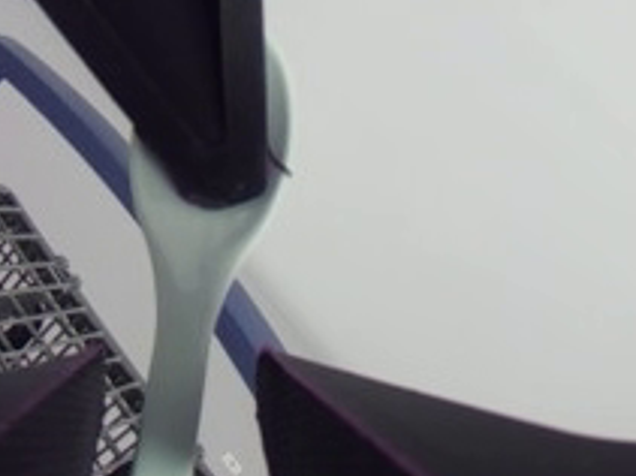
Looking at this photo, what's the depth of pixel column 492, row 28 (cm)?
From the lens, pixel column 492, row 28 is about 70.2cm away.
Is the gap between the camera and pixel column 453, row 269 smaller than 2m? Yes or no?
yes
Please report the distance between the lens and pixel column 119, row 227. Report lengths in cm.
From the viewpoint of this photo, pixel column 119, row 227 is 63.6cm away.
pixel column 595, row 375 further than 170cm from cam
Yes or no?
no
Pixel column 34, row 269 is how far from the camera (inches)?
Seen from the camera, pixel column 34, row 269 lies at a depth of 11.5in.
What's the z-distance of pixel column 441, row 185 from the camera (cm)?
The estimated depth of pixel column 441, row 185 from the camera is 73.3cm.
